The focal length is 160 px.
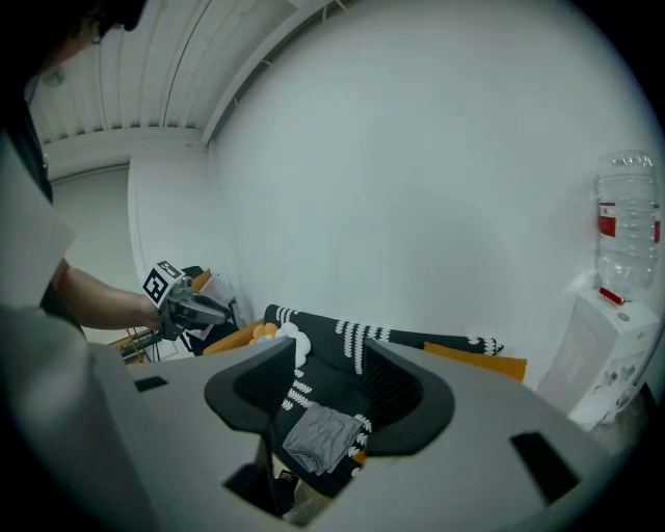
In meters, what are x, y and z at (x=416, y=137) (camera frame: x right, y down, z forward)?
(0.323, -0.486, 0.458)

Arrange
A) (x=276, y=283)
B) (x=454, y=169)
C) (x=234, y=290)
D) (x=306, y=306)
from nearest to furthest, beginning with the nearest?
(x=454, y=169) < (x=306, y=306) < (x=276, y=283) < (x=234, y=290)

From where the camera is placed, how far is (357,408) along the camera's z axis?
22.52 inches

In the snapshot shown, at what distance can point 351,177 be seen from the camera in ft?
2.179

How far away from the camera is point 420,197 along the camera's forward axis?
51.8 centimetres

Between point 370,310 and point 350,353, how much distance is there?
0.277 metres

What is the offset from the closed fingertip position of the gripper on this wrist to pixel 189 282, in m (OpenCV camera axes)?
(-0.313, -0.014, 0.176)

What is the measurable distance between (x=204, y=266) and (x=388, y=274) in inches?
77.04

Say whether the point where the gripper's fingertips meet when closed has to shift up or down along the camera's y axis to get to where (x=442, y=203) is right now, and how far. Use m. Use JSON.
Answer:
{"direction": "up", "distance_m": 0.276}

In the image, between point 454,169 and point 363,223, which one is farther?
point 363,223

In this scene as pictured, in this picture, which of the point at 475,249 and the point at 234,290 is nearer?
the point at 475,249

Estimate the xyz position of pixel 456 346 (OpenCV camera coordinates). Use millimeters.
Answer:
(517, 337, 503)

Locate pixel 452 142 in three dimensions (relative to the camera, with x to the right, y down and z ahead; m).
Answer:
(0.431, -0.435, 0.390)

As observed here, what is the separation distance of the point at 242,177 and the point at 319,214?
103.2cm

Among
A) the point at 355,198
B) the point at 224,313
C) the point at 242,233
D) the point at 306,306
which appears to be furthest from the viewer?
the point at 242,233

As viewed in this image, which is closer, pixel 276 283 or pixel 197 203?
pixel 276 283

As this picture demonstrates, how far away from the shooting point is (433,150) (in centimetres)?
43.8

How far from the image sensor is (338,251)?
80.3 cm

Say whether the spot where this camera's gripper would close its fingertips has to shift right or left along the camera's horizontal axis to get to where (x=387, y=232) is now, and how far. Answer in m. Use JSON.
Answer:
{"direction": "right", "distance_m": 0.240}

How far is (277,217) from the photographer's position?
41.00 inches

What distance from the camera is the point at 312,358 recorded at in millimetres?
961

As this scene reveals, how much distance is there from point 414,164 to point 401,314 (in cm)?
63.2

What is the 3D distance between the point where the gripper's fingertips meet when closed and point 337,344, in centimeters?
85.4

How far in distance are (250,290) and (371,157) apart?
1638 mm

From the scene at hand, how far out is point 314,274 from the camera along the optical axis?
3.107 feet

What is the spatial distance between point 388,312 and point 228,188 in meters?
1.965

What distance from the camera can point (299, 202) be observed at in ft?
2.907
